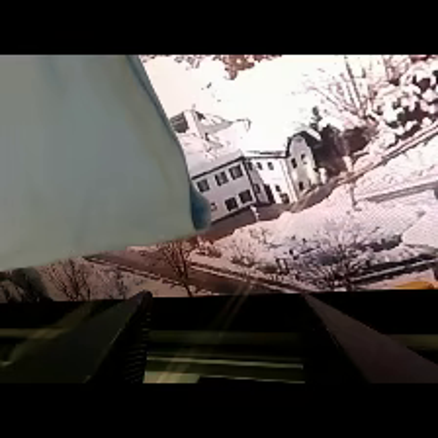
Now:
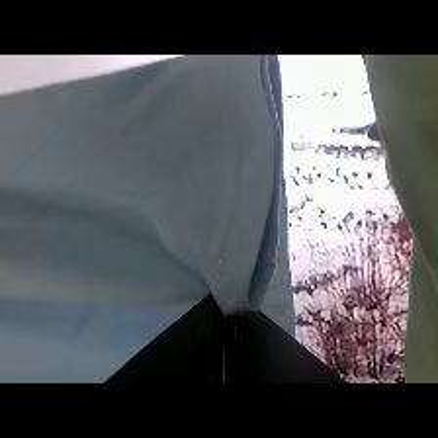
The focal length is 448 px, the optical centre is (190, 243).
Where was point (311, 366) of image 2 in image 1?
on the gripper
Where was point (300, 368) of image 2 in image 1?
on the gripper
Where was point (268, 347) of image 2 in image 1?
on the gripper
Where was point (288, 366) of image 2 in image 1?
on the gripper
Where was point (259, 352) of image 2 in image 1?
on the gripper
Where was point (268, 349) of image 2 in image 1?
on the gripper
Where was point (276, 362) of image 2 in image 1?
on the gripper
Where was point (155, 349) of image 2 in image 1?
on the gripper
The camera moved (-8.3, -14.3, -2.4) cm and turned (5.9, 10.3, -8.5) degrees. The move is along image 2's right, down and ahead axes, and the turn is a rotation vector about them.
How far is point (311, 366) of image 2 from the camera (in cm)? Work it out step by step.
Same point in image 1: it moves with the camera, so can't triangulate
Depth by eye ≈ 10.5 cm
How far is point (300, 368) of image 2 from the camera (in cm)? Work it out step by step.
Same point in image 1: it moves with the camera, so can't triangulate
Depth by eye ≈ 10.4 cm
